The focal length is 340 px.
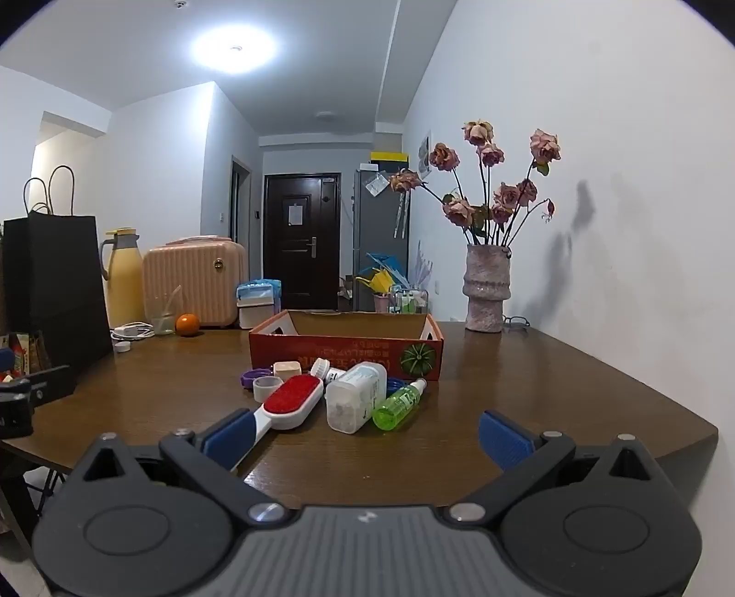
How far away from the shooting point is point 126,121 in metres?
2.382

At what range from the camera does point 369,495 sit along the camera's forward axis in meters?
0.284

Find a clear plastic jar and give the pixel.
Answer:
(356, 397)

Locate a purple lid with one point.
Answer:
(251, 377)

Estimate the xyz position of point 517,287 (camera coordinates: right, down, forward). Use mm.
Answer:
(518, -153, 1105)

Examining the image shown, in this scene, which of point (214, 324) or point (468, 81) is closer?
point (214, 324)

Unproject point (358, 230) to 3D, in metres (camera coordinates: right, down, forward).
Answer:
(-0.112, -1.012, 3.345)

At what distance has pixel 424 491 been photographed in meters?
0.288

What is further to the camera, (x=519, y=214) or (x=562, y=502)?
(x=519, y=214)

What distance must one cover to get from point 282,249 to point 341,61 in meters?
3.082

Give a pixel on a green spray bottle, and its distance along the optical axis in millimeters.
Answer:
[400, 404], 414 millimeters

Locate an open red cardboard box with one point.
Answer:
(345, 352)

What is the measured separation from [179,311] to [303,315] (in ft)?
1.231

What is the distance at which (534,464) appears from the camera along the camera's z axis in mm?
70

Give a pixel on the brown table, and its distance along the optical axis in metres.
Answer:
(528, 381), 0.549 metres

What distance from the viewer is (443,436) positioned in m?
0.385

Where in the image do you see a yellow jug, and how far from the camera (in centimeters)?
[122,279], 81.4 centimeters

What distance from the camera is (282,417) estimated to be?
1.248ft

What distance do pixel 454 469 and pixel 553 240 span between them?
808 millimetres

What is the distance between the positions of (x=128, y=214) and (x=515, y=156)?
10.989 feet

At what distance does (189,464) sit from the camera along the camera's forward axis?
0.222 feet

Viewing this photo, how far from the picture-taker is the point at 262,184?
4.711 metres

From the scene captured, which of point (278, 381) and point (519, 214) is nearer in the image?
point (278, 381)
